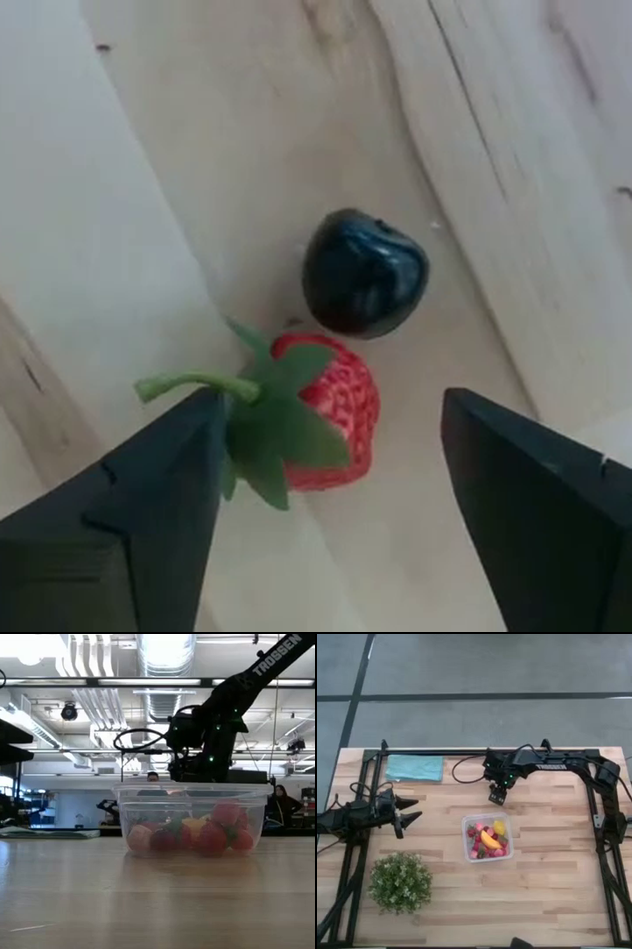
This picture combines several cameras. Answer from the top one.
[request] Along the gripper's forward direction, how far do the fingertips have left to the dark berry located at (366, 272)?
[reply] 7 millimeters
